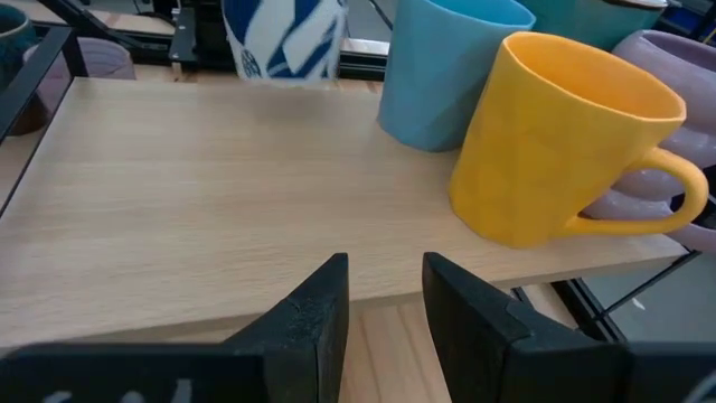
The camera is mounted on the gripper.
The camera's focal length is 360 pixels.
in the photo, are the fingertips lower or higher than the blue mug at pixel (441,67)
The fingertips are lower in the photo.

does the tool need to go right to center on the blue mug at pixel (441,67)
yes

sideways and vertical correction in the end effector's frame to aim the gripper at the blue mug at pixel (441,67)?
Shift 4.3 centimeters to the right and 5.5 centimeters up.

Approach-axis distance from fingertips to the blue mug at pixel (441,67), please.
Close to 14.8 centimeters.

